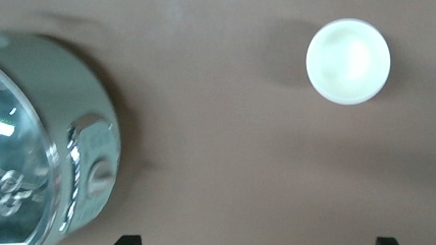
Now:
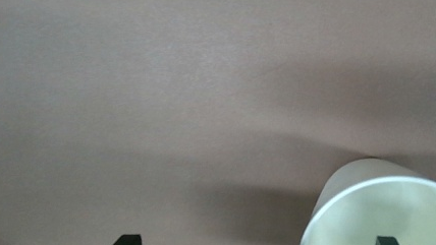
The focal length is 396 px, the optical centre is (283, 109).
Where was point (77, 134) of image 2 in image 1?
[187, 18]
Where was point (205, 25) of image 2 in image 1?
out of view
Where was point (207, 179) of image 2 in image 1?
[256, 43]
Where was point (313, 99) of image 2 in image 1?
[313, 1]
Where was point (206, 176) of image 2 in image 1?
[256, 42]
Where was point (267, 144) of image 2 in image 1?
[289, 25]
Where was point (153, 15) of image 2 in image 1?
out of view
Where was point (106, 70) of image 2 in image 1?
out of view
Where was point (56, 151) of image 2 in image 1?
[175, 28]
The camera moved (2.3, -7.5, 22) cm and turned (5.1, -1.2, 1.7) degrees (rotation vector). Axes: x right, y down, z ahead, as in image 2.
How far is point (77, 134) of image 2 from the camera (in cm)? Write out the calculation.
Match in image 1: (187, 18)
Lens distortion: small
Corrected for the turn = (187, 18) rotated by (-5.1, 1.2, -1.7) degrees = (195, 57)
Shift in x = 195 − 77 = 118 px
Pixels from centre = 195 − 283 = -88 px
Depth = (focal length × move right − pixels from centre × move ahead) / shift = (396 × 2.3 − (-88) × 22) / 118 = (910.8 − (-1936)) / 118 = 2846.8 / 118 = 24.1 cm
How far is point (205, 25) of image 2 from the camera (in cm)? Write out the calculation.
Match in image 1: out of view, so can't triangulate
Depth ≈ 22.8 cm
